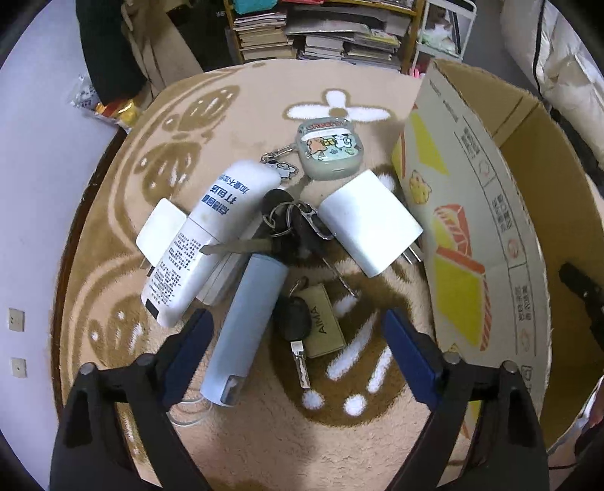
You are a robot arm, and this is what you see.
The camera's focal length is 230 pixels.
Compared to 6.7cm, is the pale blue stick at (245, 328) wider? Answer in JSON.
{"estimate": false}
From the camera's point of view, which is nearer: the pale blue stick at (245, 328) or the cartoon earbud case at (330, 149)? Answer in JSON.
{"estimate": "pale blue stick"}
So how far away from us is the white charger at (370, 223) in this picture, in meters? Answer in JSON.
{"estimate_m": 0.150}
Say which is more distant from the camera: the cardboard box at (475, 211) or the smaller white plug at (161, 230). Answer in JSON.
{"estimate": "smaller white plug"}
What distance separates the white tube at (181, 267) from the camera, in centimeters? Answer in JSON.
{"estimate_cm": 14.5}
